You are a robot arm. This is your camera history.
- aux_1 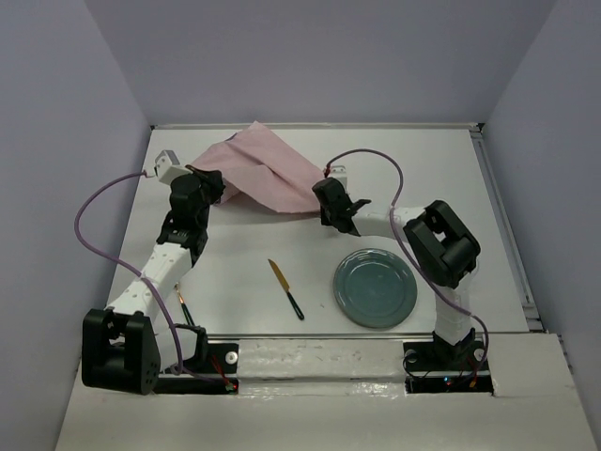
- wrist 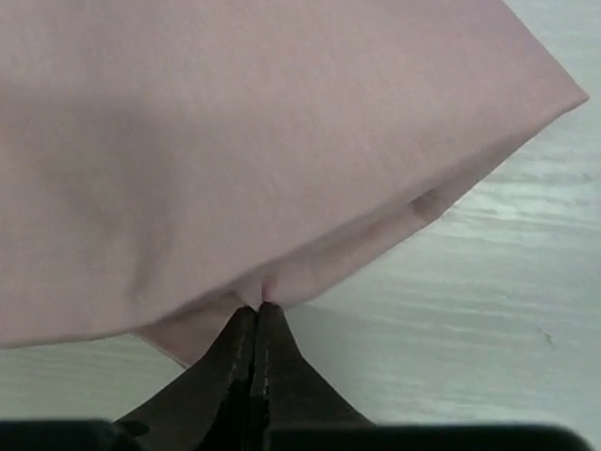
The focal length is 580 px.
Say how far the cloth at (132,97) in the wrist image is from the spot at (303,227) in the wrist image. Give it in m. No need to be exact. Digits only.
0.05
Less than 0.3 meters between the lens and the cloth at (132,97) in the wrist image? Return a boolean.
true
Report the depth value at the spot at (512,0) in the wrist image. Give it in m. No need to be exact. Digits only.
0.14
